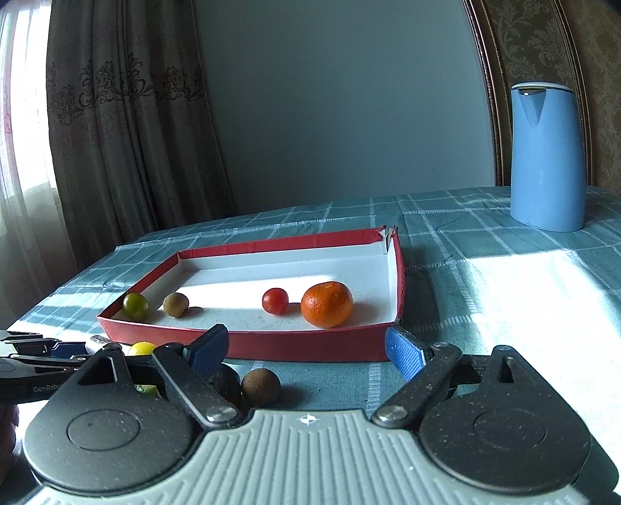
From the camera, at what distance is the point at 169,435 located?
4.6 cm

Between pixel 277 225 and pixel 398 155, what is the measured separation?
71.1 cm

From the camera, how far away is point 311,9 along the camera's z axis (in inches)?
34.72

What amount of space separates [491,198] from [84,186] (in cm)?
125.7

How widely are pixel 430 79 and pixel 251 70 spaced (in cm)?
78.1

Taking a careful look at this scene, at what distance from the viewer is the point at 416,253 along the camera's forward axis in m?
0.35

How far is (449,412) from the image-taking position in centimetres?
5.3

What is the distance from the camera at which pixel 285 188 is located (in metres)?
1.30

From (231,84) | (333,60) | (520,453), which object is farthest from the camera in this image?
(231,84)

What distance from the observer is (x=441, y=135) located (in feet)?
3.01

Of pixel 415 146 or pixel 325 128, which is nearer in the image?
pixel 415 146

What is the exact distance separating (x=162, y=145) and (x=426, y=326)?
1.18m

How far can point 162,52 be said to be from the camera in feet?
3.19

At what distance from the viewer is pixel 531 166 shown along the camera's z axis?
1.090ft

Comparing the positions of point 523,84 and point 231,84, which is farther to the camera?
point 231,84

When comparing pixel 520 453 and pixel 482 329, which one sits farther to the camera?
pixel 482 329

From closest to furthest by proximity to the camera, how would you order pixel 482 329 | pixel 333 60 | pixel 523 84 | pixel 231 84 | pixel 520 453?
pixel 520 453 → pixel 482 329 → pixel 523 84 → pixel 333 60 → pixel 231 84

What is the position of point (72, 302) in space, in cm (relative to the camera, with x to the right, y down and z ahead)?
(-43.3, 7.9, 40.0)

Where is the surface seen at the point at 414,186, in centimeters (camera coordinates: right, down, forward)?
(41.3, -28.3, 105.3)

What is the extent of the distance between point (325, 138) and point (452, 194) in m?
0.69

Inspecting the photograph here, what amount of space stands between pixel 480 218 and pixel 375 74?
0.81 m

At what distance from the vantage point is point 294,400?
0.593ft

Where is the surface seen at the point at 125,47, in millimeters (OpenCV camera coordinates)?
(-753, -874, 776)
